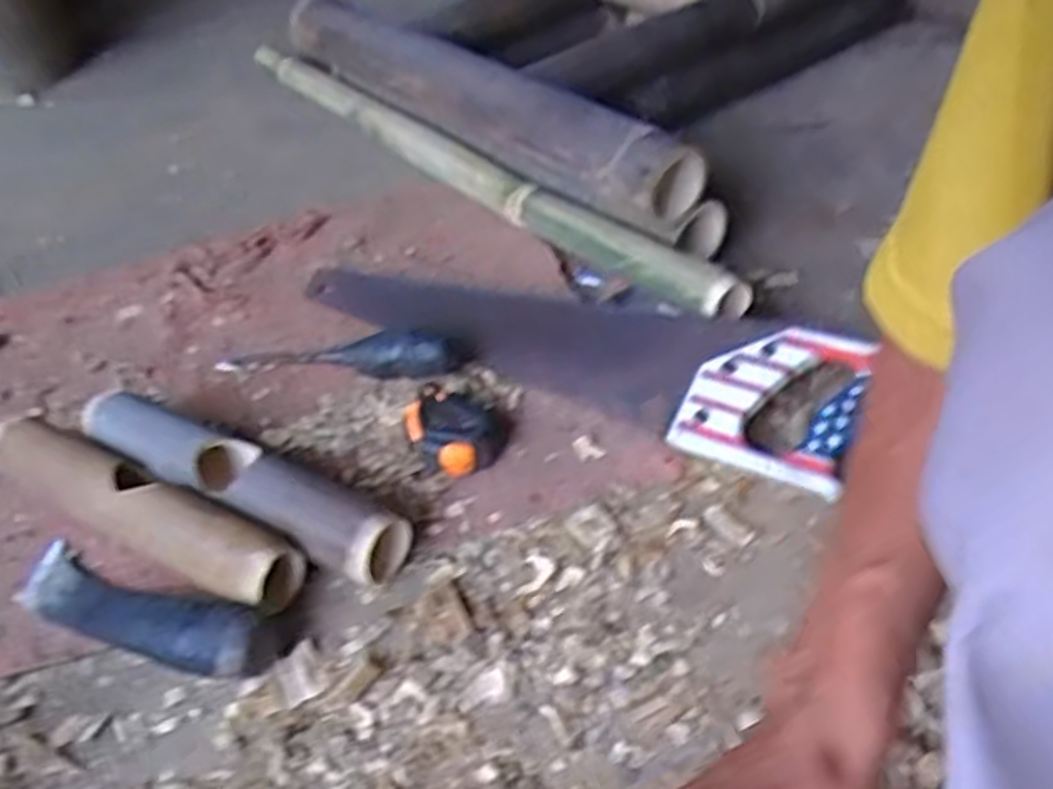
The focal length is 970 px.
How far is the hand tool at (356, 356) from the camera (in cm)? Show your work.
Opposite edges: (219, 361), (467, 359)
True size parallel to the image plane ≈ 20.3 cm
Size in pixels = √((467 - 219)² + (361 - 359)²) = 248 px
Distance from the camera = focal length · true size / size in pixels = 970 · 20.3 / 248 = 79.4 cm
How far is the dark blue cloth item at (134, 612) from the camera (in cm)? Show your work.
Opposite edges: (32, 571), (278, 658)
True size parallel to the image plane ≈ 16.7 cm
Size in pixels = √((278 - 32)² + (658 - 571)²) = 261 px
Distance from the camera = focal length · true size / size in pixels = 970 · 16.7 / 261 = 62.1 cm
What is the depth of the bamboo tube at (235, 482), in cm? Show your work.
Opposite edges: (87, 402), (405, 562)
True size parallel to the image plane ≈ 25.0 cm
Size in pixels = √((405 - 87)² + (562 - 402)²) = 356 px
Distance from the camera = focal length · true size / size in pixels = 970 · 25.0 / 356 = 68.1 cm
